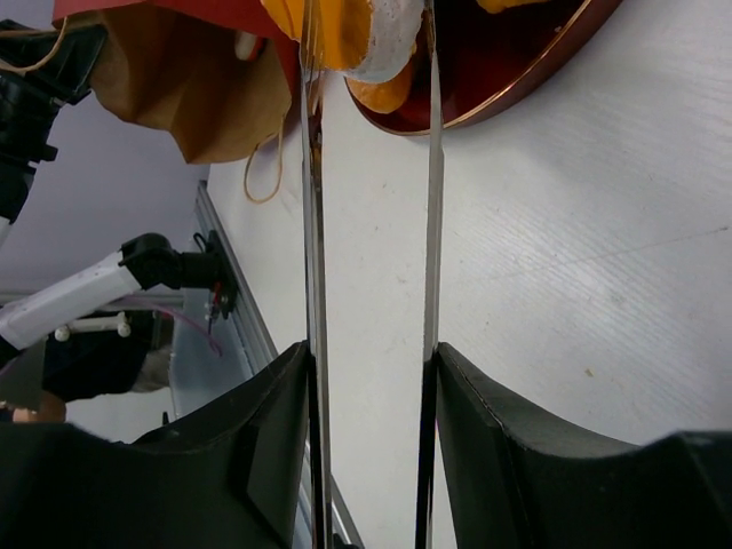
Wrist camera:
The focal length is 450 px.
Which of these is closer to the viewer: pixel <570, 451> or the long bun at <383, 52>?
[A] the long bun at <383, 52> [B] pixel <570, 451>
[B] pixel <570, 451>
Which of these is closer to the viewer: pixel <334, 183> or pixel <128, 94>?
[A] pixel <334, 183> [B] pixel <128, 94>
[A] pixel <334, 183>
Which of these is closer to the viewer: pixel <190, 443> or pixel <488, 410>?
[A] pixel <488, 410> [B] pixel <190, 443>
[B] pixel <190, 443>
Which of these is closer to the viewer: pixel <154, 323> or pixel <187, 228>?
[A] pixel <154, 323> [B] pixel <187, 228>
[B] pixel <187, 228>
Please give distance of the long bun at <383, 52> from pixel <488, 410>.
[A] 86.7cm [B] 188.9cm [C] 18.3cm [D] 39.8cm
[C] 18.3cm
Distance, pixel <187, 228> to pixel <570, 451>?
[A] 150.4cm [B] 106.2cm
[B] 106.2cm
